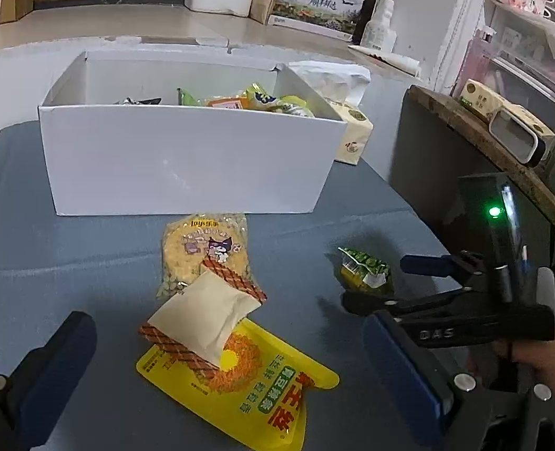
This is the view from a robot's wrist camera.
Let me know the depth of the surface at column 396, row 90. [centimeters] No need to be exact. 68 centimeters
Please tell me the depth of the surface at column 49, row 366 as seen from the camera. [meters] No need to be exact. 0.06 meters
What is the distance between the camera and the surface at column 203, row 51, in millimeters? 446 millimeters
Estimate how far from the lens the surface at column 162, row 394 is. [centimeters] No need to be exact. 19 centimeters
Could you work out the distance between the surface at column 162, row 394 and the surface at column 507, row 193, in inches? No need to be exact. 10 inches
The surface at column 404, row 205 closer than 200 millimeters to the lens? no
